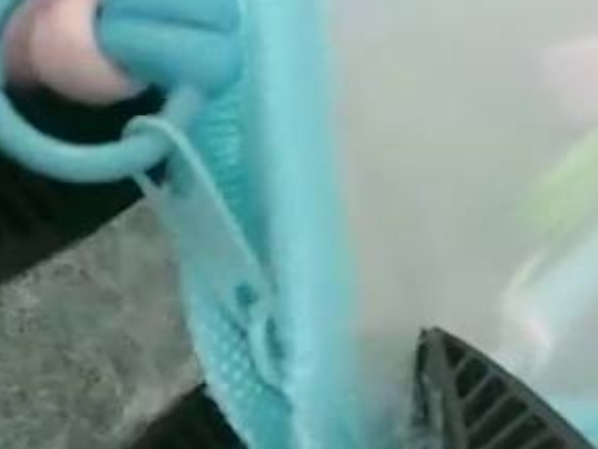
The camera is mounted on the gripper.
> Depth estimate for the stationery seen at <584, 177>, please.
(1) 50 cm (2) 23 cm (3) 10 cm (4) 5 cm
2
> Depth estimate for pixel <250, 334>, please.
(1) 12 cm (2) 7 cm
1
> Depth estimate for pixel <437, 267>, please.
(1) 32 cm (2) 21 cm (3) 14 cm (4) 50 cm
2
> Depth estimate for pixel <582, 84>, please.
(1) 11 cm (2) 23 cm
2
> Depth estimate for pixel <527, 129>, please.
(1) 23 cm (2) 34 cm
1
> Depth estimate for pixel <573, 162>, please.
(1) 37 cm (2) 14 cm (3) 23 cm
3
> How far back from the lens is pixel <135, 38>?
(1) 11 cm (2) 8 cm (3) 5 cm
1
